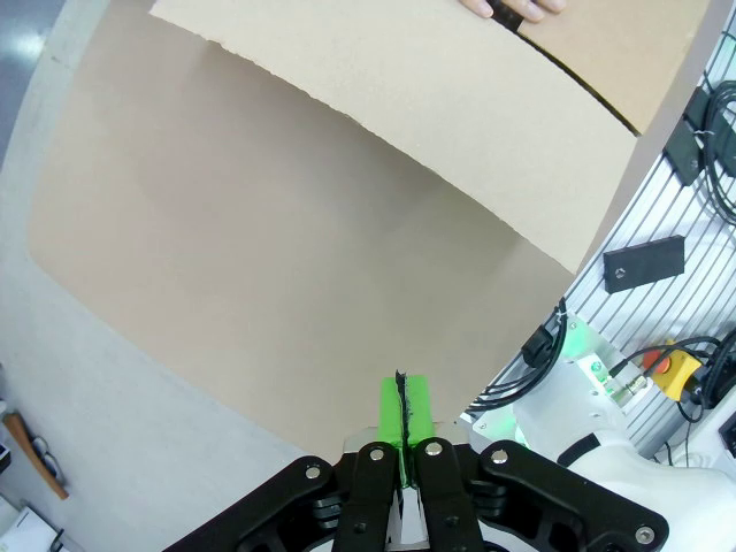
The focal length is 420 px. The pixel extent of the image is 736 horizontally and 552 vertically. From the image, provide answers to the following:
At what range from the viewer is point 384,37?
0.723 ft

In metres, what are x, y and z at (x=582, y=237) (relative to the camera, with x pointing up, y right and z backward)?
(0.027, 0.140, -0.241)

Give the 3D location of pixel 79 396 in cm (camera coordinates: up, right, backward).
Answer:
(-55.0, -133.9, -158.9)

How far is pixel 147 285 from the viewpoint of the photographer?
0.43 meters

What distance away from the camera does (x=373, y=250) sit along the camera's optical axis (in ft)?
1.32

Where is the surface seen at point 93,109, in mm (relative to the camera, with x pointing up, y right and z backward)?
(190, -303, -370)

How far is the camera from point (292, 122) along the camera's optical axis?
1.209 feet

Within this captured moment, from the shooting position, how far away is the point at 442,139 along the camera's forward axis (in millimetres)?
226

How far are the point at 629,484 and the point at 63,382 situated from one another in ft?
6.97

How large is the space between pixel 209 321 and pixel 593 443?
464mm

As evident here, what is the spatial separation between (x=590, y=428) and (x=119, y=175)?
0.62m

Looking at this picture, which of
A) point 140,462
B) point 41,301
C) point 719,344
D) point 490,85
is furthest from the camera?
point 140,462

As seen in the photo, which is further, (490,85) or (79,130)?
(79,130)

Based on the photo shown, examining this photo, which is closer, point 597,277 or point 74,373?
point 597,277

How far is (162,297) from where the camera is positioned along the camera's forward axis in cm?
43.4

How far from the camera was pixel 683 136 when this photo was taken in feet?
1.49

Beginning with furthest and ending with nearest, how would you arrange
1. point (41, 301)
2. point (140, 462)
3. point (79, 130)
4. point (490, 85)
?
point (140, 462)
point (41, 301)
point (79, 130)
point (490, 85)

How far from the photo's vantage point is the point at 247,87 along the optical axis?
0.36m

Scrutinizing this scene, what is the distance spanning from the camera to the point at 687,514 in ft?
0.78

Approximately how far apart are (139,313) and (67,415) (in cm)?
184.8

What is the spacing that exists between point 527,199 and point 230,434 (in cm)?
158.1

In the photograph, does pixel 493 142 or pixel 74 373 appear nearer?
pixel 493 142

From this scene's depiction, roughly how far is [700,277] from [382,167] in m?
0.57
